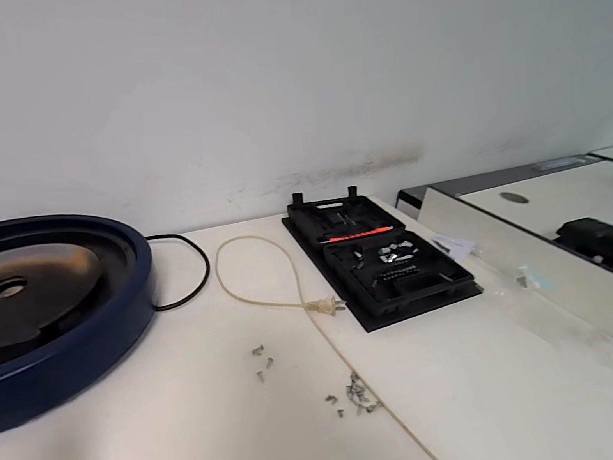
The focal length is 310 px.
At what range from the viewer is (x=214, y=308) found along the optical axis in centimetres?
44.3

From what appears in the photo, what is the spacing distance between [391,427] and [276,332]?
0.177m

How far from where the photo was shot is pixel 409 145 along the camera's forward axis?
891mm

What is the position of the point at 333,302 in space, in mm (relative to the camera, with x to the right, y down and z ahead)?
(39, 107, 461)

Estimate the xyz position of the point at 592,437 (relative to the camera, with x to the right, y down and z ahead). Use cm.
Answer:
(42.4, 30.8, 46.2)

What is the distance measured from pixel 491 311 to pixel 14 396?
62.1 centimetres

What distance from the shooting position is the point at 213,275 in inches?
20.28

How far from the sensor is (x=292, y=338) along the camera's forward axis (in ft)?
1.391

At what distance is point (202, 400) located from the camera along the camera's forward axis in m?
0.337

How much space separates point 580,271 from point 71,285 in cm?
74.7

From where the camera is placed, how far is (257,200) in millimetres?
691

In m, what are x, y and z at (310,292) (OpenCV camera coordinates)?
(0.007, 0.100, 0.497)

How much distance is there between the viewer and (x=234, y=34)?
2.297ft

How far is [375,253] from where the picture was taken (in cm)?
58.1

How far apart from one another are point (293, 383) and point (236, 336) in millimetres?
97

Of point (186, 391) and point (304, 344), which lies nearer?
point (186, 391)

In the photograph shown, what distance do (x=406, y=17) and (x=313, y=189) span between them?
0.696 metres

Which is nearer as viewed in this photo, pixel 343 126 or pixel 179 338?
pixel 179 338

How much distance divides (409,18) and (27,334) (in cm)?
119.1

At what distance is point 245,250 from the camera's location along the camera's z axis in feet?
1.952

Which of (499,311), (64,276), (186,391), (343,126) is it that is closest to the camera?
(186,391)

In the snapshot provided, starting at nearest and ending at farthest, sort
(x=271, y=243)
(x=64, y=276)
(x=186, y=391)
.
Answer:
1. (x=186, y=391)
2. (x=64, y=276)
3. (x=271, y=243)

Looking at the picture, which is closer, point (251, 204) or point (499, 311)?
point (499, 311)
